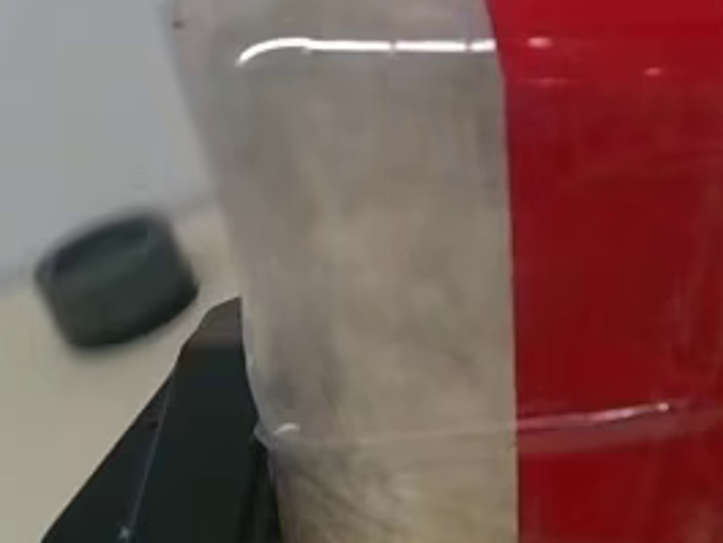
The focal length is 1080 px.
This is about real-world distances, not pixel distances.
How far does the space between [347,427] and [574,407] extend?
0.54 inches

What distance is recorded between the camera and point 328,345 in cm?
6.4

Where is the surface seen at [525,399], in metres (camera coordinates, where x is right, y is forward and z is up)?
(0.009, 0.060, -0.007)

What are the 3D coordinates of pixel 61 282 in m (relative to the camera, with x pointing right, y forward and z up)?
(-0.124, 0.459, -0.004)

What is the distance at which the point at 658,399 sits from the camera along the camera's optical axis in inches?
2.33

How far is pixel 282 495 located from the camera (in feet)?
0.23

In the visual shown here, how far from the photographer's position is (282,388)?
0.07 metres

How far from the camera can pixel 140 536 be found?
6.3cm

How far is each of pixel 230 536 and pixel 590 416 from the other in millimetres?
22

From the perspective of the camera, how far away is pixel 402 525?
65 millimetres

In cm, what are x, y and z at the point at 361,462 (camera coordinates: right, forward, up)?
(0.0, 6.5, -1.1)

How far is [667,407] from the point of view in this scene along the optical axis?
0.06 meters

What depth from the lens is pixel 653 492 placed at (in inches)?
2.41

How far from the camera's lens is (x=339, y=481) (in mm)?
67

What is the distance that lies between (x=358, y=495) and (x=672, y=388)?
20 mm
